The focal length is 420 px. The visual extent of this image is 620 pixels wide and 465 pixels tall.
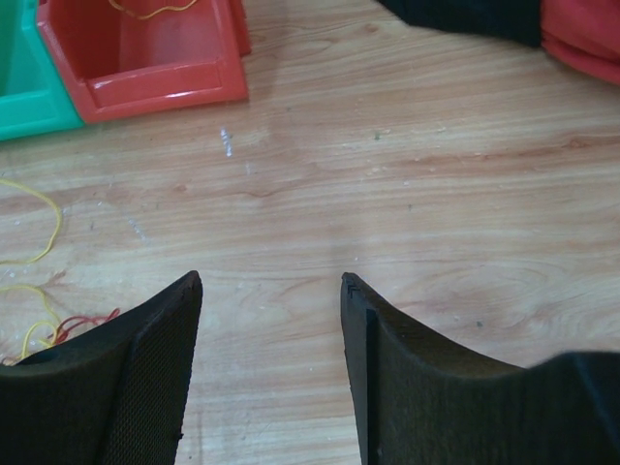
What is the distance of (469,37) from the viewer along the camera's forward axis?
29.7cm

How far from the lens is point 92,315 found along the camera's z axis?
0.278 metres

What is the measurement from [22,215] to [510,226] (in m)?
0.345

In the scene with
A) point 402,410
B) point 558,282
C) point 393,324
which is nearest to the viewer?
point 402,410

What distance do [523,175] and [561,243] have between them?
1.85 inches

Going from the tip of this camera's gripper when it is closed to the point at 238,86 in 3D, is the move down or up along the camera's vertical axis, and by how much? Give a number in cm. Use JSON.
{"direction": "up", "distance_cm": 11.5}

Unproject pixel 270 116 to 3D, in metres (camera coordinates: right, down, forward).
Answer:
(-0.029, -0.084, 0.301)

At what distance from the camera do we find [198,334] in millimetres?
266

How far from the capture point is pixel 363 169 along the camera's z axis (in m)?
0.282

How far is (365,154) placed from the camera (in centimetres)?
28.4

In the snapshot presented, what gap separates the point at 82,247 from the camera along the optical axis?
0.292m

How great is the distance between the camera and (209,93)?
276mm

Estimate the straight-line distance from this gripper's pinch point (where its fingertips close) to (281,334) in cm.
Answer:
12.1

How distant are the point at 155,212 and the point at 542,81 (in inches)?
10.99

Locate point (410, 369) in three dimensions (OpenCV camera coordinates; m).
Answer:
(0.016, 0.023, 0.069)

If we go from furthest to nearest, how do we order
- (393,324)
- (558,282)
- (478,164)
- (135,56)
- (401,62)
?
(135,56)
(401,62)
(478,164)
(558,282)
(393,324)

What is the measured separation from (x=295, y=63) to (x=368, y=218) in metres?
0.132

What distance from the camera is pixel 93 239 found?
0.961 ft

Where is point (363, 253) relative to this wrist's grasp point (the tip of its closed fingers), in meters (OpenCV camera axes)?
(0.048, -0.005, 0.119)

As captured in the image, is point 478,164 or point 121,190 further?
point 121,190

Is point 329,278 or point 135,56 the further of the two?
point 135,56

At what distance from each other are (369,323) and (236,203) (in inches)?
7.98

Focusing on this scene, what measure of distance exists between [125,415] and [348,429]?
19.2 cm

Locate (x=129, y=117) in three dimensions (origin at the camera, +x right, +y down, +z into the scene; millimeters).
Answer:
(-141, -89, 315)

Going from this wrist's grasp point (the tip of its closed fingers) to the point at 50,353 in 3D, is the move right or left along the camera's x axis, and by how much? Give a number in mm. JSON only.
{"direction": "left", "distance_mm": 35}

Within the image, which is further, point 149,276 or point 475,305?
point 149,276

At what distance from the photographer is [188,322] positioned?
126 mm
